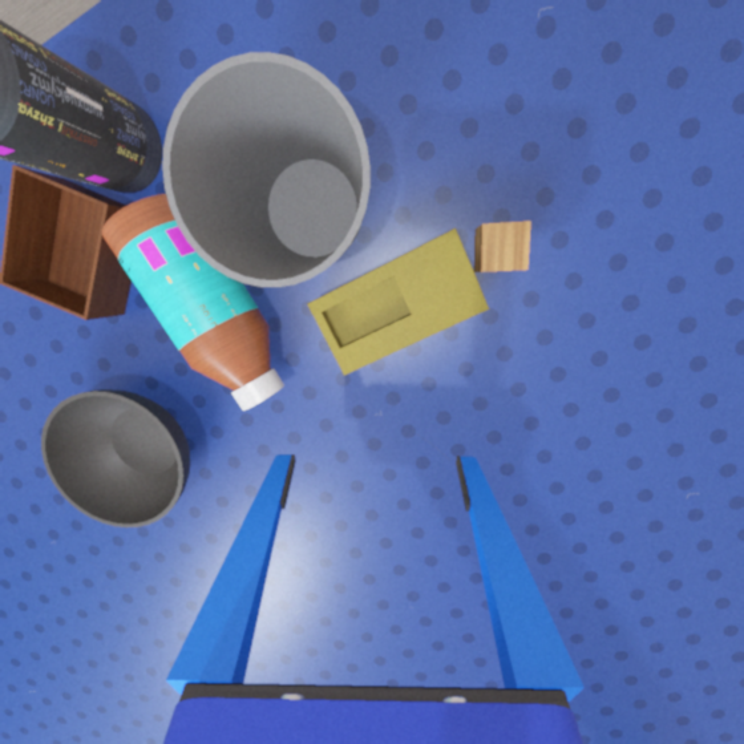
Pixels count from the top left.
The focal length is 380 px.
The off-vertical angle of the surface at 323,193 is 90°.
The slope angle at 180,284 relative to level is 16°.
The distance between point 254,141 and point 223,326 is 4 inches.
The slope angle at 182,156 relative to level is 81°.
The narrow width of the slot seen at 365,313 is 1 inch.
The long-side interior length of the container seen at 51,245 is 3 inches.
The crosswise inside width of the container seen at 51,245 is 2 inches.
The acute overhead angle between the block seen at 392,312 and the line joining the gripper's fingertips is 26°.
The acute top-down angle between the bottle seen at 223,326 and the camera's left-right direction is 60°.
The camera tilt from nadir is 16°.
